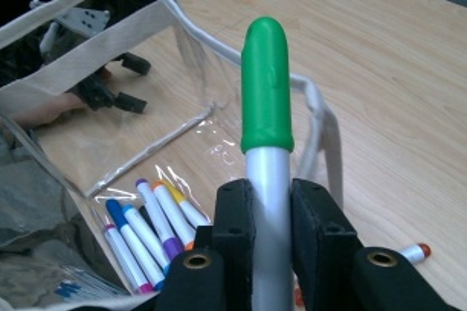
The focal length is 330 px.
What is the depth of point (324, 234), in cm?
7.4
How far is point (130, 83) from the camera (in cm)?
50.8
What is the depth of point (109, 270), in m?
0.359
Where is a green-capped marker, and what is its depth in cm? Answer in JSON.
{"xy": [264, 54], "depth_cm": 12.7}
